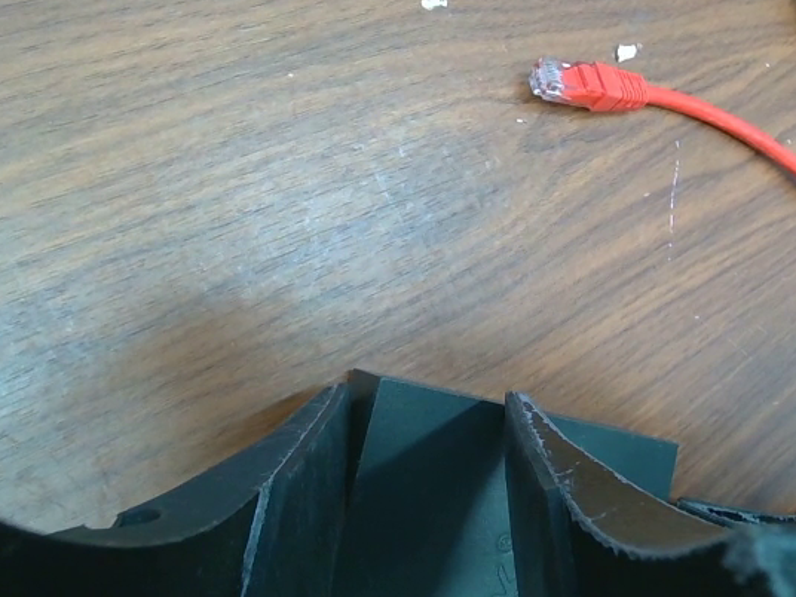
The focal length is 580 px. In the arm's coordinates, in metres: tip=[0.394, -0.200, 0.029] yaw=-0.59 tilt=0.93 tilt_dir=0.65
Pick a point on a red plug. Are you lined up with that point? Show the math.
Red plug: pixel (594, 85)
Going straight down, the gripper lands at: (429, 404)
Offset right in the picture ≈ 0.060 m
Offset up in the picture ≈ 0.096 m
Picture right, in the arm's axes = (cos(yaw), sin(yaw)) = (cos(-0.59), sin(-0.59)) = (0.831, -0.556)
Picture up, in the arm's axes = (-sin(yaw), cos(yaw)) = (0.556, 0.831)
Move = offset right * picture right + offset up * picture up = 0.060 * (0.831, -0.556) + 0.096 * (0.556, 0.831) = (0.103, 0.046) m
Goal = tip + move = (0.394, -0.200) + (0.103, 0.046) = (0.497, -0.154) m
Length of the move = sqrt(0.103^2 + 0.046^2) = 0.113 m
Lined up (within 0.02 m)? 0.113 >= 0.02, so no
